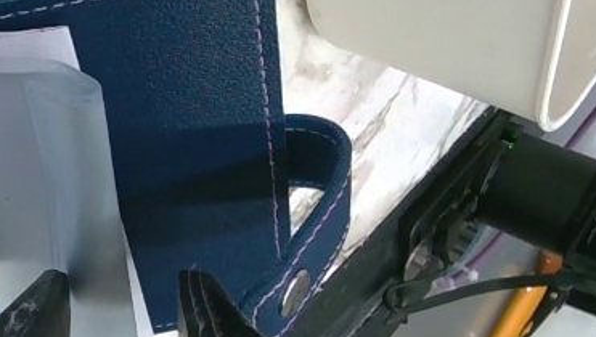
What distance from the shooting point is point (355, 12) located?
21.7 cm

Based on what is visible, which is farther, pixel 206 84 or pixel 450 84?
pixel 450 84

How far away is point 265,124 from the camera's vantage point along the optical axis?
135mm

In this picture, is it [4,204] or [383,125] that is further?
[383,125]

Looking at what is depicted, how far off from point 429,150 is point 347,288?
8.6cm

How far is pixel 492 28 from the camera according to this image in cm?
19.0

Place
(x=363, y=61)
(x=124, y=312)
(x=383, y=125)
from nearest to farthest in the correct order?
(x=124, y=312) → (x=363, y=61) → (x=383, y=125)

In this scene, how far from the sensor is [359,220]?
35.4 centimetres

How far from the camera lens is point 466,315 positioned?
0.651 meters

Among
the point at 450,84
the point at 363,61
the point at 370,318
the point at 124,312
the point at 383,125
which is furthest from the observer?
the point at 370,318

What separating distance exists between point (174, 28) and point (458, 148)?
334 mm

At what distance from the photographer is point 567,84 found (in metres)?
0.223

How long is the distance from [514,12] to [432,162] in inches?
9.10

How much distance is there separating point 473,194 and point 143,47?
361mm

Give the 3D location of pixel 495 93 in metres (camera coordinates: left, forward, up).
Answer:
(-0.053, 0.205, 0.020)

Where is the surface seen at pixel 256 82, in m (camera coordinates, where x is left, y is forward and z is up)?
(0.008, 0.129, 0.016)

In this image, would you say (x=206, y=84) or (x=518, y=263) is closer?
(x=206, y=84)

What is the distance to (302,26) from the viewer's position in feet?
0.779

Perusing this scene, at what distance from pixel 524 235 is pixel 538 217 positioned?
0.056 feet

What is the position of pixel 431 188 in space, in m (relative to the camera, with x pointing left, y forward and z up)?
(-0.073, 0.416, -0.012)

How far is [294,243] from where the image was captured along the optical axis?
0.468ft

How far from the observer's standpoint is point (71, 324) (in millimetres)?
135

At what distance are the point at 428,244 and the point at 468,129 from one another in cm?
7.2
